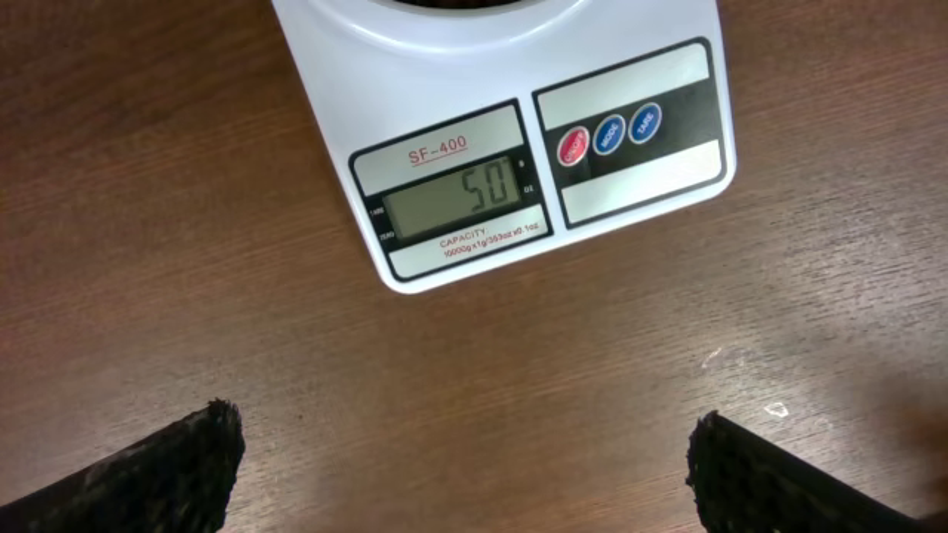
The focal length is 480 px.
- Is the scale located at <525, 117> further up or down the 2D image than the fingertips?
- Up.
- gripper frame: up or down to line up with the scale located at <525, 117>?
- Up.
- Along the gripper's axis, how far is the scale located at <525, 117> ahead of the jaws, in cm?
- 11.7 cm.
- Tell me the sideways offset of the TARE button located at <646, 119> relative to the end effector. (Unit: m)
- 0.067 m to the right.
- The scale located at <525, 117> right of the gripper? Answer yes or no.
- Yes.
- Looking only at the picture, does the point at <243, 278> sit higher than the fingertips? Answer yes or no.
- Yes.
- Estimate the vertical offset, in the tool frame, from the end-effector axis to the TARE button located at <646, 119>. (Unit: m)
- 0.042 m up.
